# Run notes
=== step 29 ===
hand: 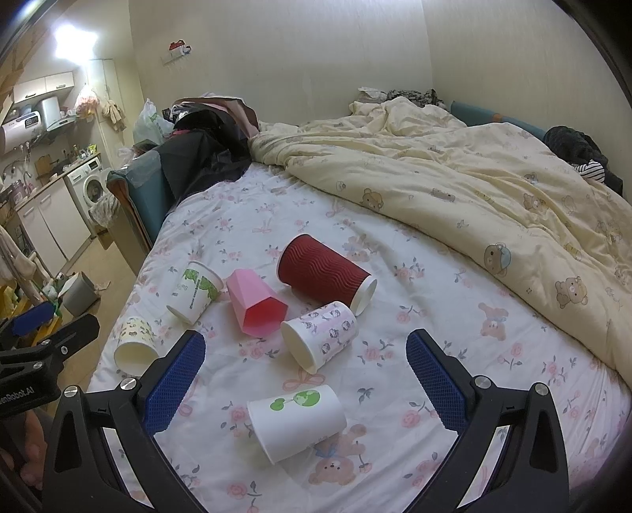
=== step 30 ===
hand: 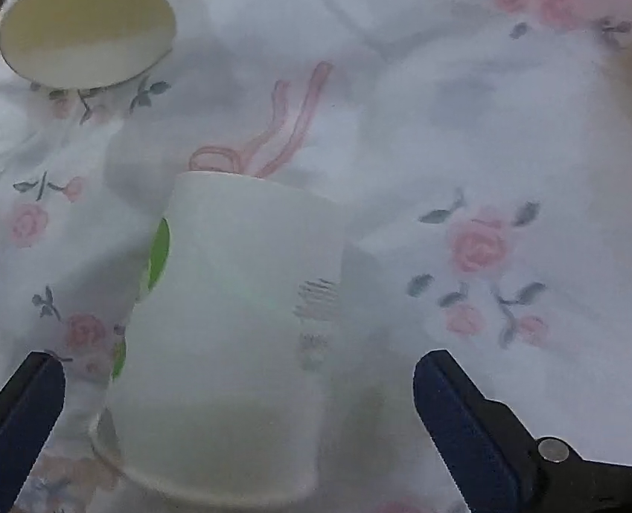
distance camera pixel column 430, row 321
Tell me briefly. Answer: Somewhere near 14.2 centimetres.
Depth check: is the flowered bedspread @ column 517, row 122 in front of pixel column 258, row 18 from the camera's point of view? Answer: yes
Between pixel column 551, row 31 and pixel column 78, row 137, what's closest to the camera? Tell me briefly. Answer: I'd say pixel column 551, row 31.
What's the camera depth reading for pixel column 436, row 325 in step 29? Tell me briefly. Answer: Maybe 28.3 centimetres.
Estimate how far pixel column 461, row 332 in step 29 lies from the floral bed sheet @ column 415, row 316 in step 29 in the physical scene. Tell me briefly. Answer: About 7.1 centimetres apart.
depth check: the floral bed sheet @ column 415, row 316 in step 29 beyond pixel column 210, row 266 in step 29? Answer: no
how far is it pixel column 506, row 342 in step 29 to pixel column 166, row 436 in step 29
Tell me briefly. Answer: Approximately 44.5 centimetres.
